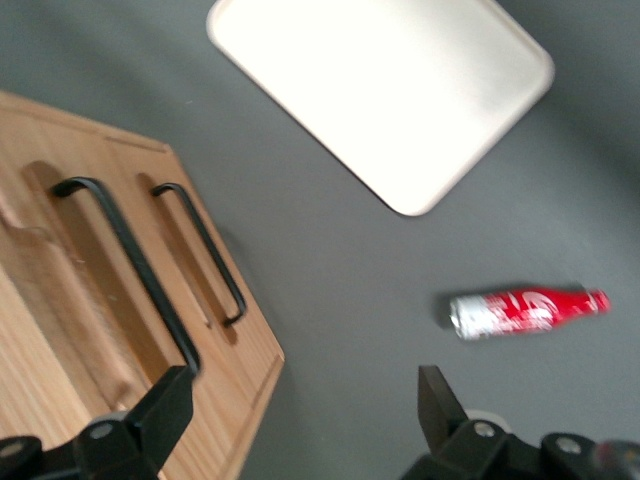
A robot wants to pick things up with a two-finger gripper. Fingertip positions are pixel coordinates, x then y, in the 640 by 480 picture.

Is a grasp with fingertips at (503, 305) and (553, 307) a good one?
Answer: No

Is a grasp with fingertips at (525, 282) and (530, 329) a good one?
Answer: Yes

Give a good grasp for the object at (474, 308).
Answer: [[511, 280], [515, 335]]

